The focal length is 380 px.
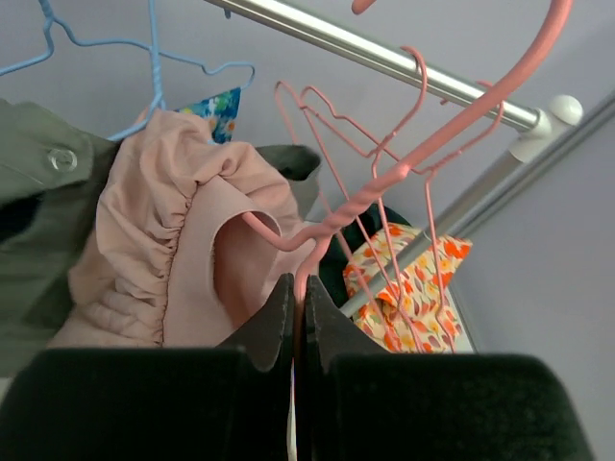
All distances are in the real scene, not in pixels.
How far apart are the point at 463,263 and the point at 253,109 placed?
723 millimetres

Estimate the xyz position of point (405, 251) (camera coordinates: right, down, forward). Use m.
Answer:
(0.129, 0.023, 0.504)

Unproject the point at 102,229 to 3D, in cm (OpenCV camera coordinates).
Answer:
(-11.9, -0.3, 21.4)

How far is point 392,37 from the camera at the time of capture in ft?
1.89

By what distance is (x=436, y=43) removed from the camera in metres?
0.60

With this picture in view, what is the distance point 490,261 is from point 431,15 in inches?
24.95

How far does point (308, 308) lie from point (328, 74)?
572 mm

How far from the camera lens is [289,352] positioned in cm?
7.5

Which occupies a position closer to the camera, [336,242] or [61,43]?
[61,43]

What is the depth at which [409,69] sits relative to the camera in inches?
11.37

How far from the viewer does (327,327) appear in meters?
0.09

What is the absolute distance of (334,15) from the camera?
53.4 cm

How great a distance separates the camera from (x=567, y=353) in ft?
2.53

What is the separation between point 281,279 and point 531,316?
898 mm

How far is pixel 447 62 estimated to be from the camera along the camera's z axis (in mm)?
629

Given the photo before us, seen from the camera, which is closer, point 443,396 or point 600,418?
point 443,396

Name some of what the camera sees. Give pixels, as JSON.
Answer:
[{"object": "pink wire", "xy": [384, 178]}]

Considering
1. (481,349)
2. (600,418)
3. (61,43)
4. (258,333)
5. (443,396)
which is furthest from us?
(481,349)
